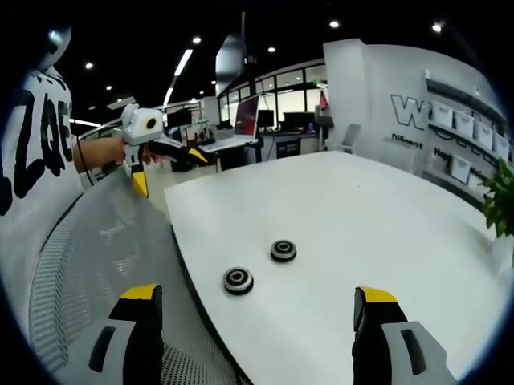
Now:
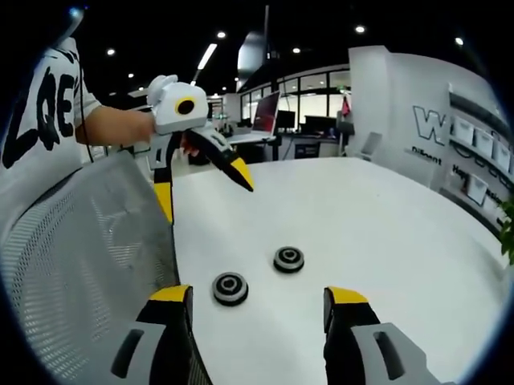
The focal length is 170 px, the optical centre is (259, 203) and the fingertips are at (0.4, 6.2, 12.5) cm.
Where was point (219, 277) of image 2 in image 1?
[228, 271]
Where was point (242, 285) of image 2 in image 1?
[248, 277]
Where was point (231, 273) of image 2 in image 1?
[238, 267]
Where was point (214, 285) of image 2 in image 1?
[224, 279]
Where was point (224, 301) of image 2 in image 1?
[234, 291]
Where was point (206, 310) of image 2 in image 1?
[220, 300]
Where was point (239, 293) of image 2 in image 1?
[246, 284]
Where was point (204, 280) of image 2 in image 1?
[214, 275]
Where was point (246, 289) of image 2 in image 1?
[251, 280]
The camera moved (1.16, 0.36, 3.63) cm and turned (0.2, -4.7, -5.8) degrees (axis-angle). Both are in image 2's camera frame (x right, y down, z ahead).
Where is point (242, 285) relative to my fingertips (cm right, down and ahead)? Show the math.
Same point in image 1: (248, 277)
Lens distortion: small
Corrected for the turn = (248, 277) rotated by (-0.2, 4.7, 5.8) degrees = (254, 277)
Parallax in x = 254 - 242 = 12 px
Pixels from centre = 254 - 259 = -5 px
Depth = (focal length · move right - pixels from centre · move ahead) / parallax = (170 · 1.16 - (-5) · 3.63) / 12 = (197.2 - (-18.15)) / 12 = 215.35 / 12 = 17.9 cm
Right of the camera ≈ -1.9 cm
Down from the camera ≈ 9.6 cm
From the fingertips = (right, down, depth) - fingertips = (-1.9, 9.6, 17.9) - (0.4, 6.2, 12.5) = (-2.3, 3.4, 5.4) cm
Between the fingers? no
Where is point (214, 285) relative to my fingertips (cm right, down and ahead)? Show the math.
Same point in image 1: (224, 279)
Lens distortion: significant, but it mostly cancels in the depth
Corrected for the turn = (224, 279) rotated by (-0.2, 4.7, 5.8) degrees = (231, 275)
Parallax in x = 231 - 214 = 17 px
Pixels from centre = 231 - 259 = -28 px
Depth = (focal length · move right - pixels from centre · move ahead) / parallax = (170 · 1.16 - (-28) · 3.63) / 17 = (197.2 - (-101.64)) / 17 = 298.84 / 17 = 17.6 cm
Right of the camera ≈ -5.2 cm
Down from the camera ≈ 9.6 cm
From the fingertips = (right, down, depth) - fingertips = (-5.2, 9.6, 17.6) - (0.4, 6.2, 12.5) = (-5.6, 3.4, 5.1) cm
Between the fingers? no
